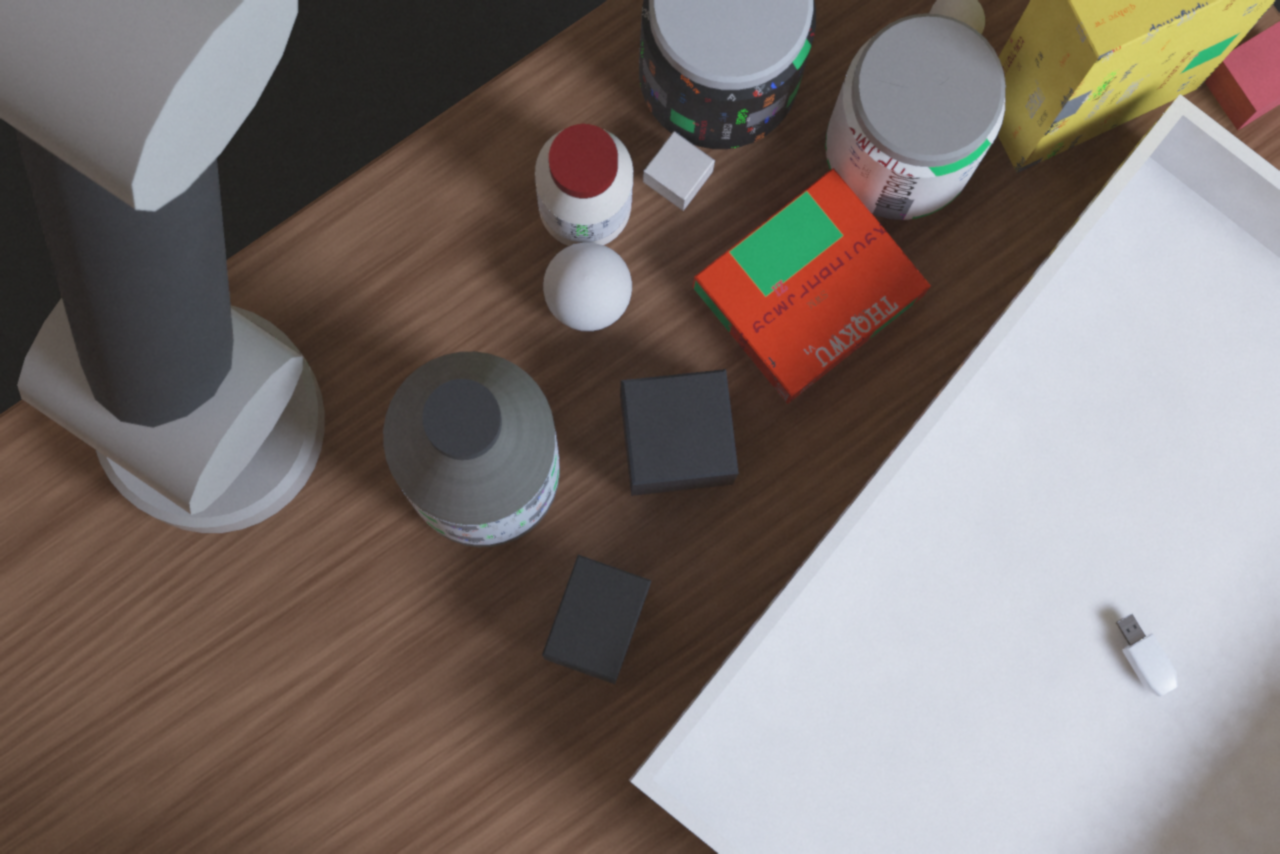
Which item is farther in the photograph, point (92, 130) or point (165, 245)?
point (165, 245)

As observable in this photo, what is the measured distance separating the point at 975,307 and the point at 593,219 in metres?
0.19

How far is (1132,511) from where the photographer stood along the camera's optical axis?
1129 millimetres

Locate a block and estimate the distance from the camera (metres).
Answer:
(596, 619), 1.073 metres

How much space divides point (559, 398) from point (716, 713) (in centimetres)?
16.0

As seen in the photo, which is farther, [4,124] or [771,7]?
[4,124]

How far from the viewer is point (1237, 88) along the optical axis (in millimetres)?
1128

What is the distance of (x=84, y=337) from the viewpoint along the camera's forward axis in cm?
88.3

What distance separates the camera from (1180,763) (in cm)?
111.4

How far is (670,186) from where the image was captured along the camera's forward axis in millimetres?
1125

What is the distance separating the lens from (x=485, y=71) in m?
1.83

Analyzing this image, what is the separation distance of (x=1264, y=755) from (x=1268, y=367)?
0.18 m

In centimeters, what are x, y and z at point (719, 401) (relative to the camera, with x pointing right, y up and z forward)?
(3.5, 1.1, 108.8)

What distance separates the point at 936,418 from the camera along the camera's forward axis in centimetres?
106.0

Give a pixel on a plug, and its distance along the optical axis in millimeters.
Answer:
(1147, 657), 1107 millimeters

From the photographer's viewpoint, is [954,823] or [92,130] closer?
[92,130]

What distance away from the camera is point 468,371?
0.99m

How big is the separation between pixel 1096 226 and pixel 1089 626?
184 millimetres

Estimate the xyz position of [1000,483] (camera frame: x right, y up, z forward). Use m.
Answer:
(0.164, -0.026, 1.130)
